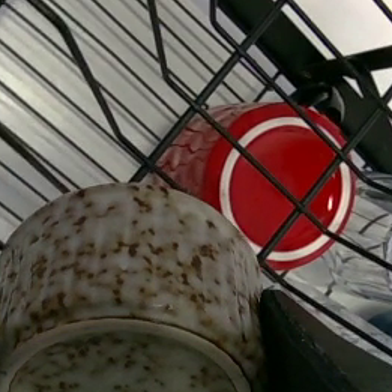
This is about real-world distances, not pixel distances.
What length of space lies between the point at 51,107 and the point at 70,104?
1.1cm

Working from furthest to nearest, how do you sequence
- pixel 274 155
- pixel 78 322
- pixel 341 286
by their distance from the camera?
pixel 341 286 > pixel 274 155 > pixel 78 322

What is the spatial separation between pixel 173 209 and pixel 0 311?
4.4 centimetres

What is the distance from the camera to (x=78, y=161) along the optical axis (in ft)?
1.121

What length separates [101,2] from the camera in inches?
13.49

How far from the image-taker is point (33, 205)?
335 millimetres

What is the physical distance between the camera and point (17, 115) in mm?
328

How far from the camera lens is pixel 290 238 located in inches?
11.44

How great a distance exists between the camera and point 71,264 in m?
0.118

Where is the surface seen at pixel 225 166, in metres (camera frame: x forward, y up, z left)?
(0.277, 0.014, -0.014)

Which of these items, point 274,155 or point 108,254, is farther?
point 274,155

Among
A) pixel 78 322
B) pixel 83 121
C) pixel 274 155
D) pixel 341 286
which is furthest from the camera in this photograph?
pixel 341 286

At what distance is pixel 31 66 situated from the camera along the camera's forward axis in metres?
0.327

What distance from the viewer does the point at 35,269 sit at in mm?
122

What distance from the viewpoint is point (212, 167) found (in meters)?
0.278

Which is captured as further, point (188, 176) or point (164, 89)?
point (164, 89)

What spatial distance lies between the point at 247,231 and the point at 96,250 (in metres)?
0.169

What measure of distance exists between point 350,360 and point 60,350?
0.182 feet

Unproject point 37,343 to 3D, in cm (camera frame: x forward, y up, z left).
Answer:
(11.0, -2.8, 3.1)

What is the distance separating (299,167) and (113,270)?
19.1 cm

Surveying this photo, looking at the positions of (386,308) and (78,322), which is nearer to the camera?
(78,322)

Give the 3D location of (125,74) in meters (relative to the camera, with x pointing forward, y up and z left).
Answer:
(0.349, 0.071, 0.042)
